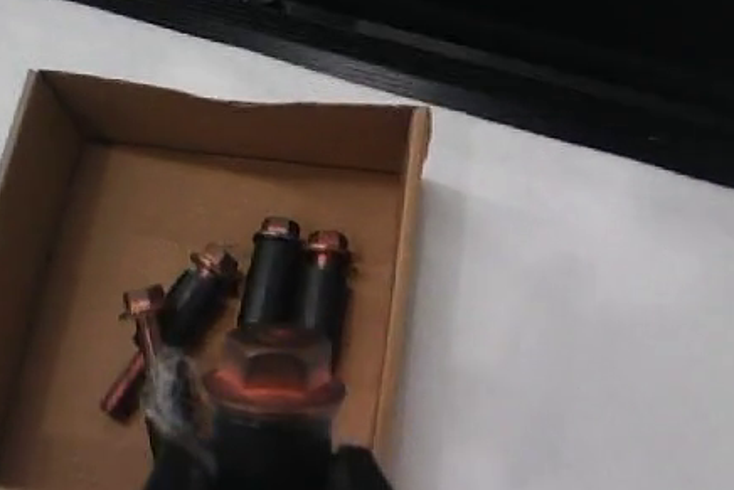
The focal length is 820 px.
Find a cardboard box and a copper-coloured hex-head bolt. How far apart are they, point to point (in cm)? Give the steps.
Cardboard box: at (122, 175), depth: about 34.6 cm
Copper-coloured hex-head bolt: at (275, 371), depth: about 10.9 cm
Gap across the image: about 8.6 cm
Depth gap = 34.6 - 10.9 = 23.7 cm
Total distance = sqrt(gap across the image^2 + depth gap^2) = sqrt(8.6^2 + 23.7^2) = 25.2 cm
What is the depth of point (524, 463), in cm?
29.0
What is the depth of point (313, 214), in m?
0.330
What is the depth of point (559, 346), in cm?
30.3
